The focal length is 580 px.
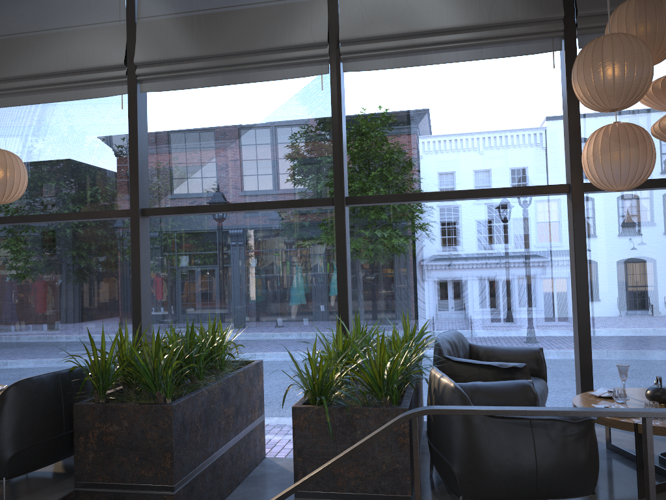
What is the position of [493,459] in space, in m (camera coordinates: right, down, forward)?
(0.81, 1.05, 2.91)

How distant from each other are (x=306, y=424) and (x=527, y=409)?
1776 mm

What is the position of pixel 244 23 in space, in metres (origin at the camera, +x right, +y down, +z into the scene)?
(-0.85, -2.18, 5.55)

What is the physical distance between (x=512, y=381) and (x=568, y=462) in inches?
36.7

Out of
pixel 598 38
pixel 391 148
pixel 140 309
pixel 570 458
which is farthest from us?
pixel 391 148

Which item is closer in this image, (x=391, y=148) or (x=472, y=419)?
(x=472, y=419)

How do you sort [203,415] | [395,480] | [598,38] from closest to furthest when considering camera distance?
[395,480] → [598,38] → [203,415]

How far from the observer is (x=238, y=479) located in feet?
15.4

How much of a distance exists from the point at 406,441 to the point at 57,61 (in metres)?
5.13

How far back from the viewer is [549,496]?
2908 millimetres

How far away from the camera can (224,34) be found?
557 centimetres

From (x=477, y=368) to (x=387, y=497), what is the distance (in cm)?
125

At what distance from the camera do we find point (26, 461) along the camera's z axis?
3573mm

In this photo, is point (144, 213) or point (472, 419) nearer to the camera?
point (472, 419)

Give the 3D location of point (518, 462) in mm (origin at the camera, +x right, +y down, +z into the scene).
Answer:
(929, 1066, 2894)

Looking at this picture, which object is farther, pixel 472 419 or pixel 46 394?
pixel 46 394

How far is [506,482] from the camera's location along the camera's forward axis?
2.89 metres

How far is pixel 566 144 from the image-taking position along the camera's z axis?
504 cm

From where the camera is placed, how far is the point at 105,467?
12.2 ft

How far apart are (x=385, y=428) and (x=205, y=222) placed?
20.6 meters

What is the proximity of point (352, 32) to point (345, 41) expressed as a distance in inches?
4.2

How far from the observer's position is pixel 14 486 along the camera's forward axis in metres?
3.80

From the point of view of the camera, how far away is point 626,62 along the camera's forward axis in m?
3.41
